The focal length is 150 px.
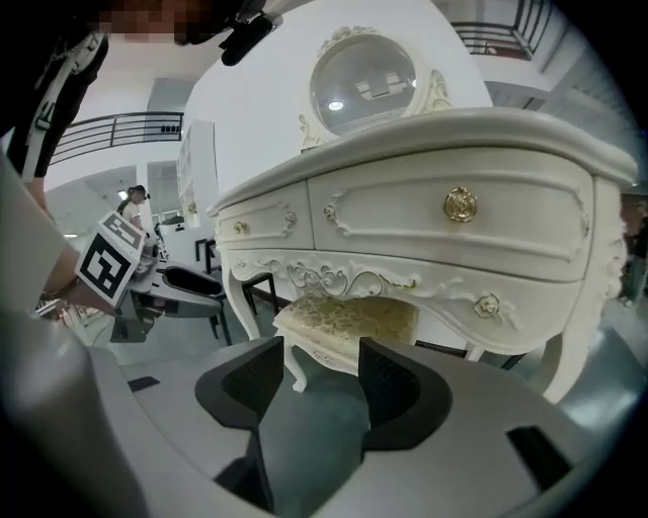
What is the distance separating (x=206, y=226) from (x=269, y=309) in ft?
3.164

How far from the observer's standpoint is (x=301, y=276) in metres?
0.289

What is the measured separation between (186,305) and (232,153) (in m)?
1.375

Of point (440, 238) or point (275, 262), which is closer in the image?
point (440, 238)

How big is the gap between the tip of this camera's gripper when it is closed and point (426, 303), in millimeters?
138

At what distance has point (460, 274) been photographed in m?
0.125

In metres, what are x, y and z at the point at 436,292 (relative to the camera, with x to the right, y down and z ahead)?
(0.126, 0.034, 0.145)

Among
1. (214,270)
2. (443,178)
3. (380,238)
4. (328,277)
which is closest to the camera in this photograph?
(443,178)

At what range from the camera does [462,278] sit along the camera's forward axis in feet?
0.405

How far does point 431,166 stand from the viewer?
0.116m

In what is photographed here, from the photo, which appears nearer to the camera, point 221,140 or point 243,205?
point 243,205

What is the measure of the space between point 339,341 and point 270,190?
33.5 cm

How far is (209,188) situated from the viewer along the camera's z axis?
1.129 metres

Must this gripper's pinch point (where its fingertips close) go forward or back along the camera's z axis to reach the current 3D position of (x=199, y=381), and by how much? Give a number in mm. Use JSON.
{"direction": "back", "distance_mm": 68}

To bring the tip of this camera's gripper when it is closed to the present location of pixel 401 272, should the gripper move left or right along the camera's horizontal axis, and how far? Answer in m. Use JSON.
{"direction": "right", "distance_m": 0.102}

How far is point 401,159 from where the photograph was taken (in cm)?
13.4

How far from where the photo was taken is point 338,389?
50.9cm

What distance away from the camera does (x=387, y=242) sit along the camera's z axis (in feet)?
0.575

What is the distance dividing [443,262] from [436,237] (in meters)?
0.028

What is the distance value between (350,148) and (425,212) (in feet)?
0.363

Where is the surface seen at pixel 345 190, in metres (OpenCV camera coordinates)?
(0.031, -0.096, 0.192)

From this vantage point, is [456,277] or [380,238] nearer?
[456,277]

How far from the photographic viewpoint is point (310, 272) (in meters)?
0.271

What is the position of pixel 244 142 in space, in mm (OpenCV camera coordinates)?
(-553, -856, 854)

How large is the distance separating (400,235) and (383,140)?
0.104 metres

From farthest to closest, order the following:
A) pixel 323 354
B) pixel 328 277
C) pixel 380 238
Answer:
pixel 323 354 → pixel 328 277 → pixel 380 238

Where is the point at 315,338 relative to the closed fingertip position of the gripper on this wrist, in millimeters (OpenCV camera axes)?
(-9, 118, 215)
